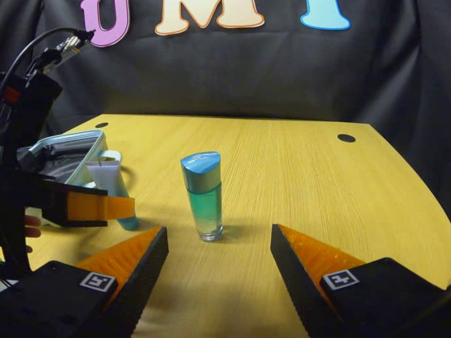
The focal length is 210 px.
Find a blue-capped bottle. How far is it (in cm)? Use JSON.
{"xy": [201, 164], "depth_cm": 21.5}
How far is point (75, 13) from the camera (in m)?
0.614
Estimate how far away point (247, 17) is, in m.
0.566
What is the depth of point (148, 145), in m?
0.569
